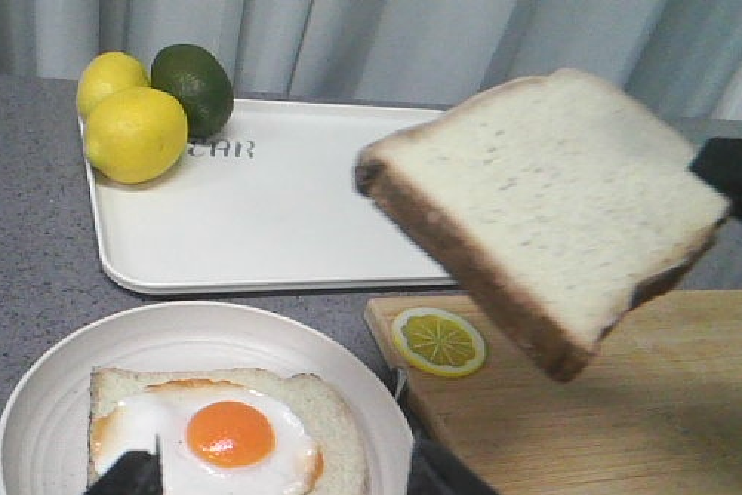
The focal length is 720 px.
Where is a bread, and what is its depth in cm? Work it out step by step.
Position in the image: (551, 193)
Edge pixels: (460, 105), (656, 296)
Apparent size = sqrt((656 - 460)^2 + (296 - 105)^2) = 274 px
Actual size ≈ 10.3 cm
Depth = focal length * actual size / apparent size = 720 * 10.3 / 274 = 27.1 cm
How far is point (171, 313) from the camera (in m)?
0.408
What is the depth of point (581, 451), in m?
0.395
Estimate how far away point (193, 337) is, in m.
0.413
